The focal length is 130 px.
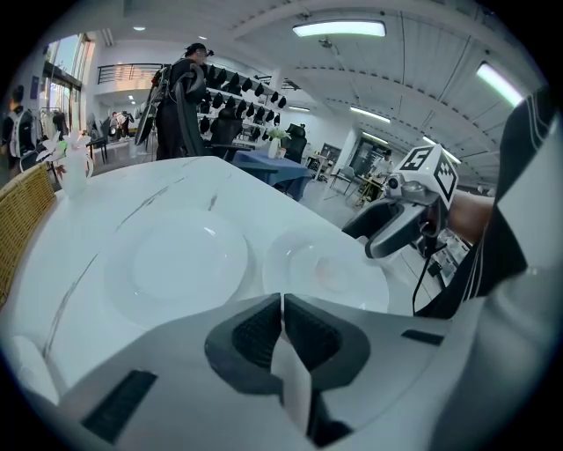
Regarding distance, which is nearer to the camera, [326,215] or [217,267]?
[217,267]

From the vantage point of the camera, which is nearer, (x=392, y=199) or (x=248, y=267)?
(x=248, y=267)

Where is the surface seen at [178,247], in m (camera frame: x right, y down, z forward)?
(-0.114, 0.023, 0.125)

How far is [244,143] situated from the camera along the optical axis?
2609 mm

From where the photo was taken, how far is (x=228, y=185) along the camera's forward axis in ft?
0.931

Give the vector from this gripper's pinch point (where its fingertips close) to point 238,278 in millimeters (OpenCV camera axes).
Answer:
(-46, -6, 4)

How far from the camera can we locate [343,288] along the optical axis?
0.480 feet

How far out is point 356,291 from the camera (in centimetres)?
14.5

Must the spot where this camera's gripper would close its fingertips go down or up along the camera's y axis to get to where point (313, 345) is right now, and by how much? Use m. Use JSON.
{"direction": "down", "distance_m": 0.023}

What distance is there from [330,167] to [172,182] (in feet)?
14.959

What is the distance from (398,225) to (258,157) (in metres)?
1.188

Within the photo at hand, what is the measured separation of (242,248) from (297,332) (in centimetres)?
9.7

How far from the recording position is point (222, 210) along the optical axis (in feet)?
0.668

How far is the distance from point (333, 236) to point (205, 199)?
0.227m

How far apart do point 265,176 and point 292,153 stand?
1305 mm

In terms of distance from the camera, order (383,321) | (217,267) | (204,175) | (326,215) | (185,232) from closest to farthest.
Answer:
(383,321)
(217,267)
(185,232)
(204,175)
(326,215)

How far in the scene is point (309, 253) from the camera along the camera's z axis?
17.5cm

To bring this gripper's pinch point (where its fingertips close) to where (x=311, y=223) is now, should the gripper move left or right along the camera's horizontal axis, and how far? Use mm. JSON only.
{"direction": "right", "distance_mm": 51}

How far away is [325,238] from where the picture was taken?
0.194m

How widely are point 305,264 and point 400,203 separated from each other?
163 mm

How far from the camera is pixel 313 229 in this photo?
0.204 m

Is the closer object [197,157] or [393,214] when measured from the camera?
[393,214]

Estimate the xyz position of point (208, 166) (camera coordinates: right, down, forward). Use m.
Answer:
(-0.215, -0.180, 0.350)

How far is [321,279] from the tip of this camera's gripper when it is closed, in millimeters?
59

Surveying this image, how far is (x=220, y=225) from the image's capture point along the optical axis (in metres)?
0.164

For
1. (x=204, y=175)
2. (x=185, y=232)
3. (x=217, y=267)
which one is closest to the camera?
(x=217, y=267)

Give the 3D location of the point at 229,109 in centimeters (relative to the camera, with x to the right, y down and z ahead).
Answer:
(-71.7, -163.6, 142.2)
